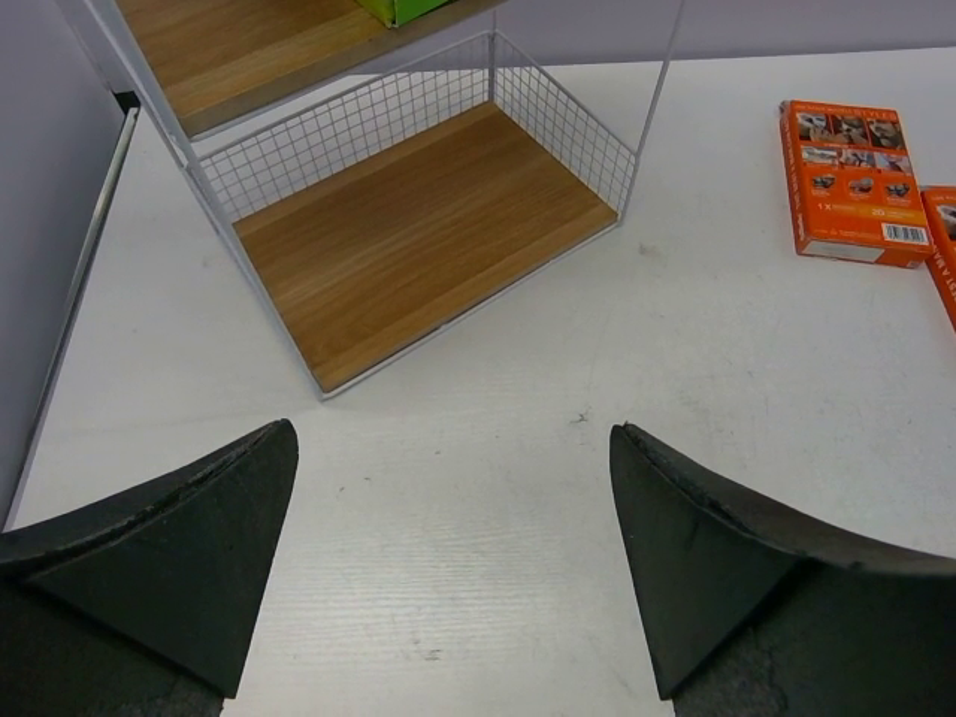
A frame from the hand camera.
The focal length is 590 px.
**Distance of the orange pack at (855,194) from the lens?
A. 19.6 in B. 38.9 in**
A.

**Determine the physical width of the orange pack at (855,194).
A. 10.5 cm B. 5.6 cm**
A.

